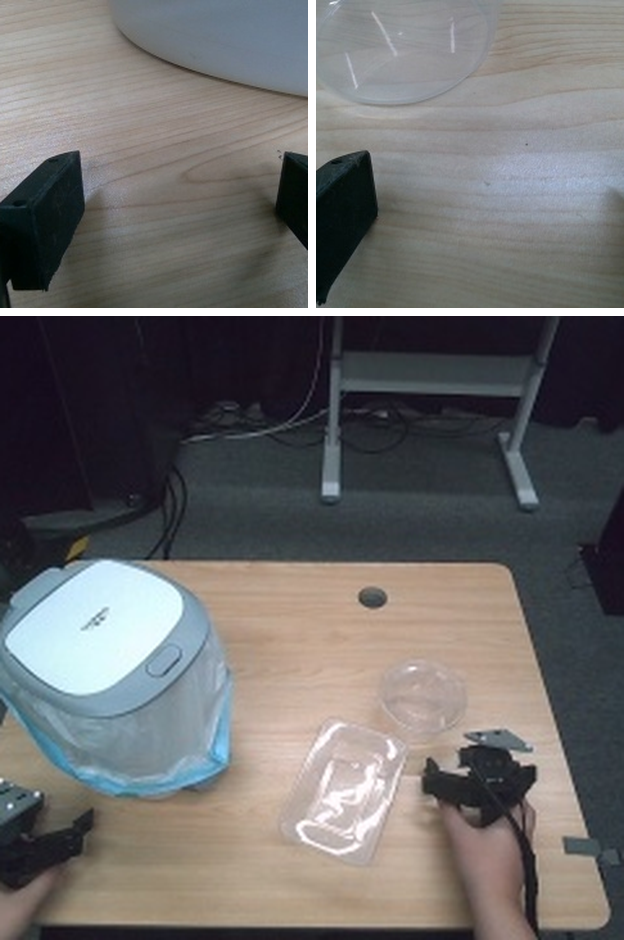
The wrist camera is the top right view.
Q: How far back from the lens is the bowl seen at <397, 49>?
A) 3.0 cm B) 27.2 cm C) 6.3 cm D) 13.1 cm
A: D
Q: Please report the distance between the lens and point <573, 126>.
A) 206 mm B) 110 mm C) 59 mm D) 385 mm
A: B
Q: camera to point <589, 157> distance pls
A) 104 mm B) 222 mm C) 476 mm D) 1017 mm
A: A
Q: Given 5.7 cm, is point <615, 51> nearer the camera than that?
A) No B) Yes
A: A
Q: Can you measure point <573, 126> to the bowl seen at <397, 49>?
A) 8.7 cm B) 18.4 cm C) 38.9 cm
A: A
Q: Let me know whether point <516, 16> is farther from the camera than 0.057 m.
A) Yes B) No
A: A
